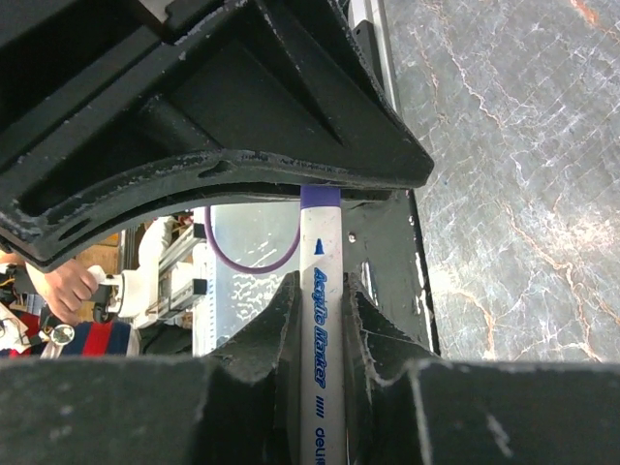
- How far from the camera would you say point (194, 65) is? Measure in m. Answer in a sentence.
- Along the camera's viewing axis, point (194, 65) is 0.101 m out.
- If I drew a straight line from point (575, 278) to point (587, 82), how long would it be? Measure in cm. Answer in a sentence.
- Measured in 3D, the distance from point (575, 278) to point (587, 82) is 12.3 cm.
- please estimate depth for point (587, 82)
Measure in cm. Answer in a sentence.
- Seen from the camera, point (587, 82) lies at a depth of 25.3 cm.
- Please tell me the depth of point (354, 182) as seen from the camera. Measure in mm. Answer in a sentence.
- From where the picture was taken, point (354, 182) is about 128 mm away.
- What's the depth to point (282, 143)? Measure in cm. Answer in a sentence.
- Point (282, 143) has a depth from the camera of 11.5 cm.
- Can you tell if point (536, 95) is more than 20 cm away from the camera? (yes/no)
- Yes.
